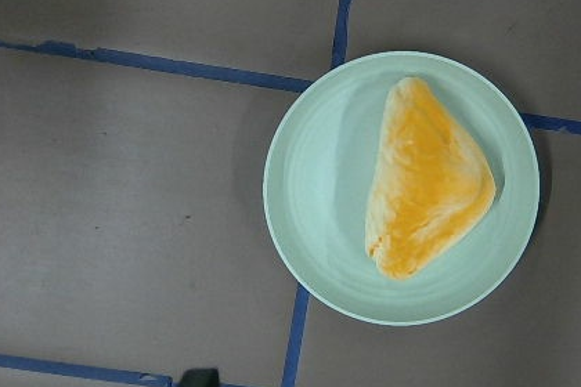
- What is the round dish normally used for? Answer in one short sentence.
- It is normally used for serving food.
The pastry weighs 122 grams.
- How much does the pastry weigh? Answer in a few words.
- 122 grams
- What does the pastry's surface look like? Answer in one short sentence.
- It has golden-orange browned patches with paler edges.
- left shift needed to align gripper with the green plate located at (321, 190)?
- yes
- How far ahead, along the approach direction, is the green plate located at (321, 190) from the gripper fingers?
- about 318 mm
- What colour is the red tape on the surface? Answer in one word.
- Blue
